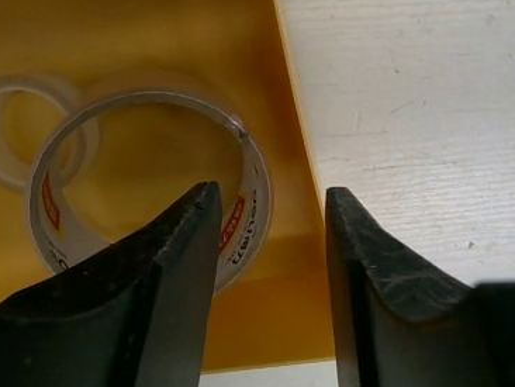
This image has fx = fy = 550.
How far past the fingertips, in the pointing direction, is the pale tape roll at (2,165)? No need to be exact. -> 61 mm
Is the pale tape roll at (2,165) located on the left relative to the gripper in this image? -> yes
